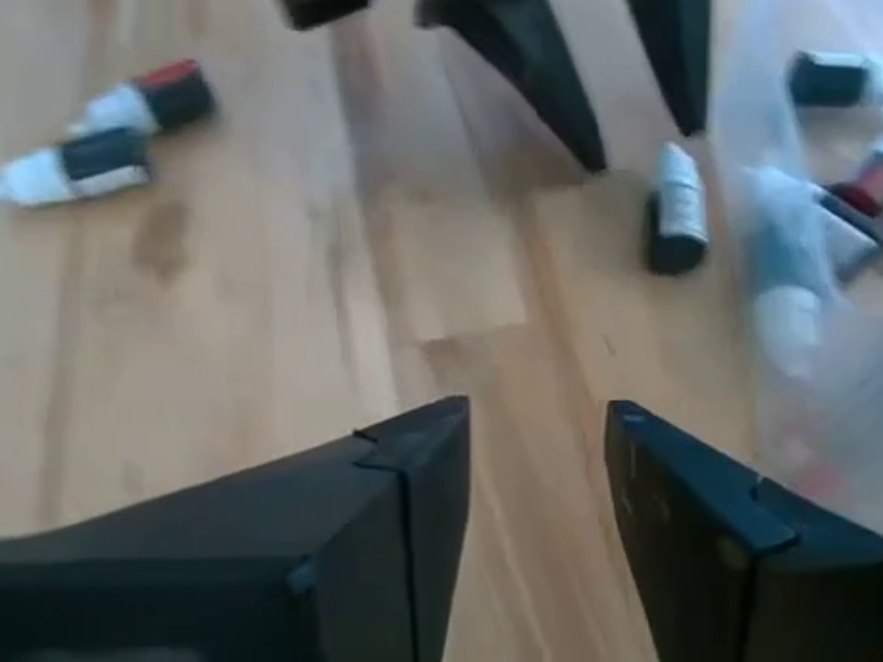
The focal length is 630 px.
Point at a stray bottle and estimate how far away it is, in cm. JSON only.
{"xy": [93, 164], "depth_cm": 20.0}
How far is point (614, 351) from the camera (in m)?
0.18
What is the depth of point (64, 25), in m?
0.26
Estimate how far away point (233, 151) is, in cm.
22.4
